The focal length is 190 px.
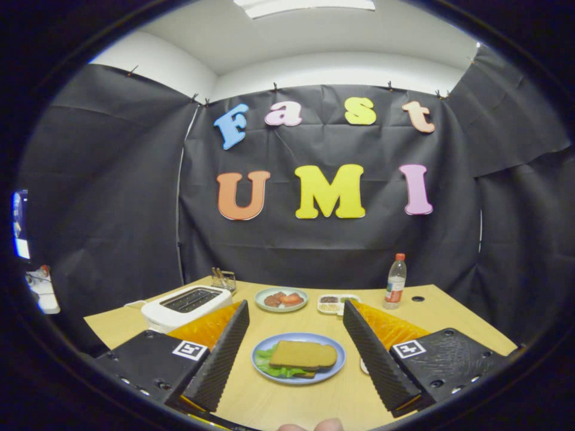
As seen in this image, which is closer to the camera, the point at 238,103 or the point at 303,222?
the point at 303,222

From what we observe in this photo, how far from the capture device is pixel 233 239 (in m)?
1.049

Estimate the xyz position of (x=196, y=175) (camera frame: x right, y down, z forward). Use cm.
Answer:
(-56.5, -28.2, 107.8)

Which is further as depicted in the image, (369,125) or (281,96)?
(281,96)

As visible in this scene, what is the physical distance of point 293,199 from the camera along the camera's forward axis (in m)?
1.017

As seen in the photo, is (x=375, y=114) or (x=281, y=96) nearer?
(x=375, y=114)

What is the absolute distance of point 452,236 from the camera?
2.407ft

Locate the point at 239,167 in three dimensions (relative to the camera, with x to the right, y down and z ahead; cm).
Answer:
(-28.9, -32.7, 109.0)

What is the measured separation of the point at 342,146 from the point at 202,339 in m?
1.073

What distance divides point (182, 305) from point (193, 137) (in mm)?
1222

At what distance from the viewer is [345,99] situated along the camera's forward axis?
945 millimetres

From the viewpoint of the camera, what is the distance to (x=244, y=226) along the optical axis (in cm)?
104.8

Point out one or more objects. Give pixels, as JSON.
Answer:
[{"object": "brown bread slice", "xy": [303, 354]}, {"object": "light wooden table", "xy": [452, 314]}, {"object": "green leafy lettuce", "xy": [266, 364]}]

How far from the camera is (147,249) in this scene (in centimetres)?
84.8

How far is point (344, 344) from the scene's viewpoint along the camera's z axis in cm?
36.9

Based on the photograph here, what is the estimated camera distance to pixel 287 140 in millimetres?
1032

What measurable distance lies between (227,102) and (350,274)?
1511 millimetres

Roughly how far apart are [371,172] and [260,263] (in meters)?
0.813
